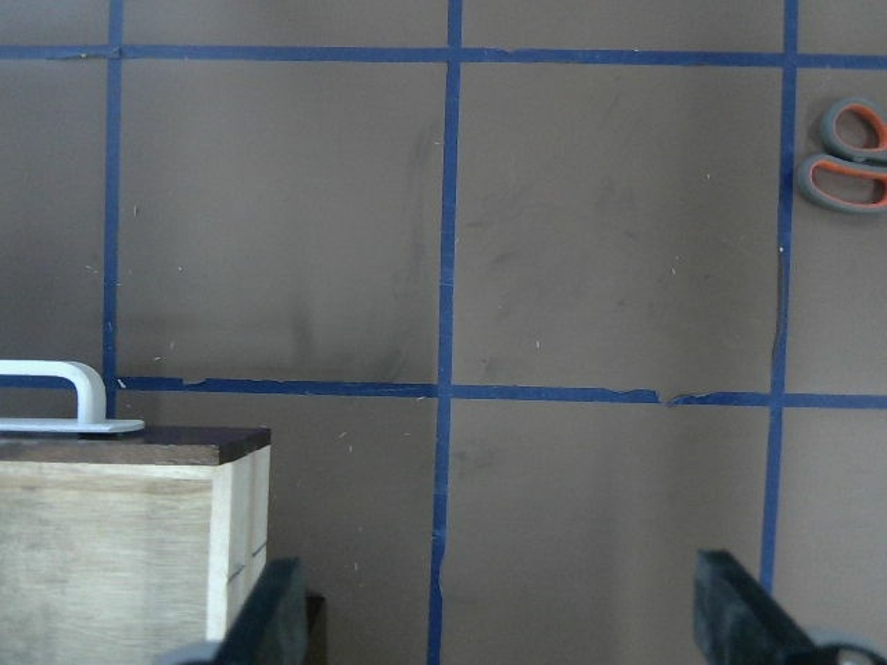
Question: Which side of the image, right or left, is nearer to the handle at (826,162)?
Answer: Right

Question: Would shoving the handle rightward bring it closer to the middle of the picture?
Answer: No

